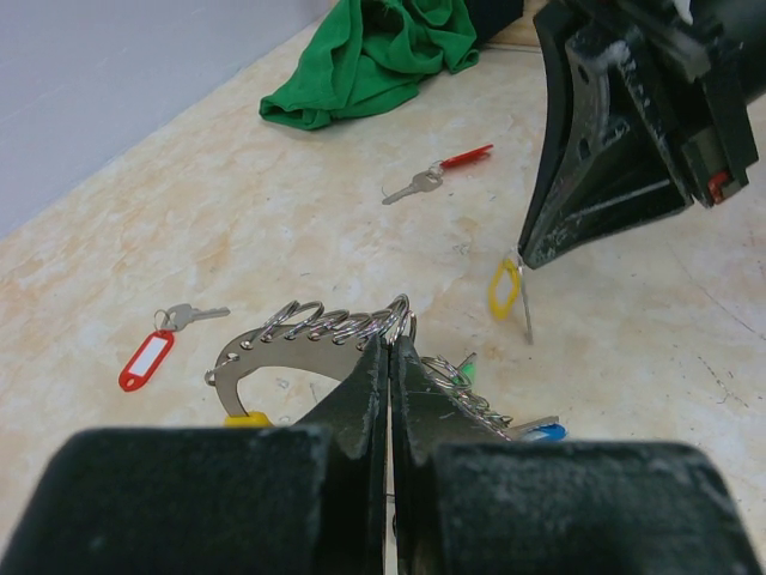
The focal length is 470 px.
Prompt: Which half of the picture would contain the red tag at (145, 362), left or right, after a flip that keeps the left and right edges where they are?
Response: left

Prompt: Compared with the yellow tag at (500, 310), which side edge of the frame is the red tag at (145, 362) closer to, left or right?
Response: left

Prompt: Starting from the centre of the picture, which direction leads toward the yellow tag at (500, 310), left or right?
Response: right

